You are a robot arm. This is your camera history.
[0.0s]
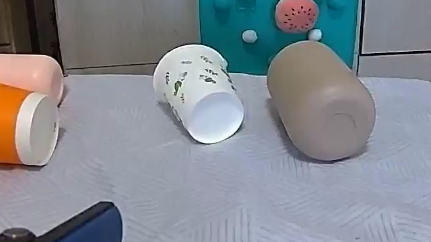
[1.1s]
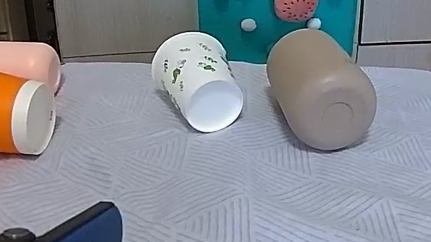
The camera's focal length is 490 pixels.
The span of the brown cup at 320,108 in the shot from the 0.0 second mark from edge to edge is 7 cm.
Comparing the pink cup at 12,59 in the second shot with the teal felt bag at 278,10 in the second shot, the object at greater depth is the teal felt bag.
